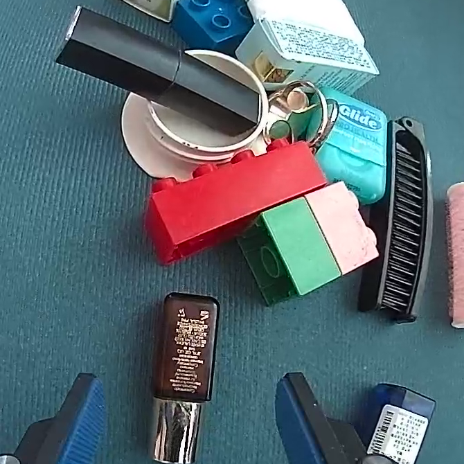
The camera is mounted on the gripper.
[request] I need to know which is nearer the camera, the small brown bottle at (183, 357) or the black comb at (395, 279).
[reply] The small brown bottle
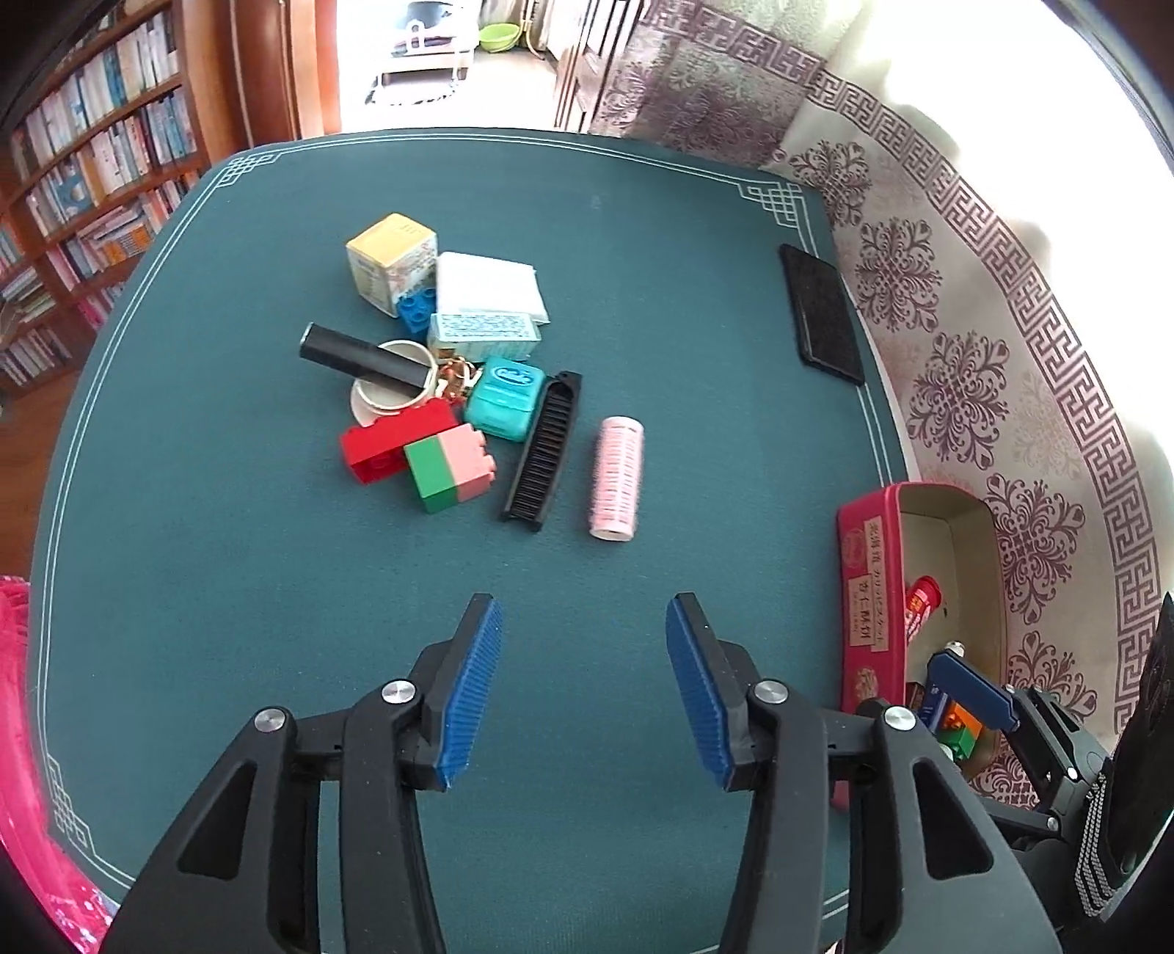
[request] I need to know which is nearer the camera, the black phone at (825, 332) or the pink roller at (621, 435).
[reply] The pink roller
